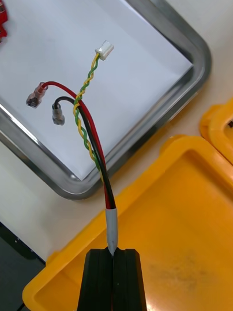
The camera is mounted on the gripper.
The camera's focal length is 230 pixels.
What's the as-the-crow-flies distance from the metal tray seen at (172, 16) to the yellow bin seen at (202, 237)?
289 mm
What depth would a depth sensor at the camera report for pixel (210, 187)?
310 mm
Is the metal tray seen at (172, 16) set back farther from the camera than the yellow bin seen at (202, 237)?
No
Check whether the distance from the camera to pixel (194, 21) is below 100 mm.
No
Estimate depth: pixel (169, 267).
341 mm
